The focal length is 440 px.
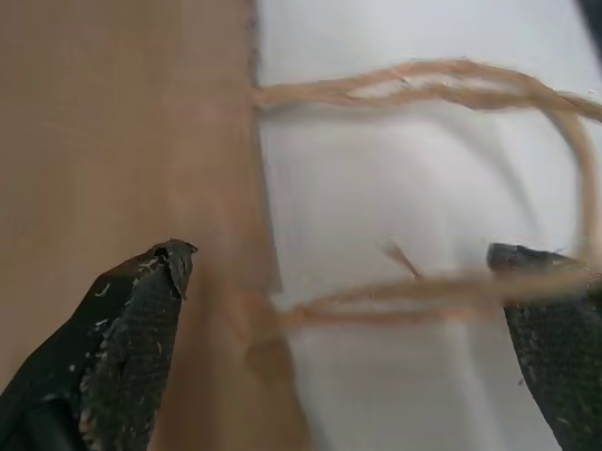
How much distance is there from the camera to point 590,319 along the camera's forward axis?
0.069 metres

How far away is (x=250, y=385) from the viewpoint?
0.331ft

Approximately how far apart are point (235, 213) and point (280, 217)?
1.4cm

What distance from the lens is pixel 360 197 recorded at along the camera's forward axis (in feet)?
0.404

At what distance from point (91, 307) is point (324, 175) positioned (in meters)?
0.073

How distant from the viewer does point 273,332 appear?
4.19 inches

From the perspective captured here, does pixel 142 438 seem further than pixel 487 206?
No

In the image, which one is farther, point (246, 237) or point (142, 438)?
point (246, 237)

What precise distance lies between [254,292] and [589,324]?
0.067m

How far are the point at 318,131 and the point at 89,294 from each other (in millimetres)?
78

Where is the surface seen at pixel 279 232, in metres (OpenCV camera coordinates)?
(-0.006, 0.002, 0.119)

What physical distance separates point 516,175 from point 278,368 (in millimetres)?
85

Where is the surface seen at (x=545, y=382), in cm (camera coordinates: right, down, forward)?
(4.5, 2.9, 8.1)

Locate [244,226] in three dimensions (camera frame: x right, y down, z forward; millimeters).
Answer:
(-14, 0, 110)

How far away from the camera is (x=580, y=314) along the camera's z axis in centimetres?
7.1

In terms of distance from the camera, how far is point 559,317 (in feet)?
0.253

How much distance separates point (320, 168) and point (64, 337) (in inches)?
3.13

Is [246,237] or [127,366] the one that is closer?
[127,366]

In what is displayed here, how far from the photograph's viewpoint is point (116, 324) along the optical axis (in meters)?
0.067

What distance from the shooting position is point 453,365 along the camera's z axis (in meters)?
0.105

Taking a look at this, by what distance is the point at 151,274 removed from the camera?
3.24 inches
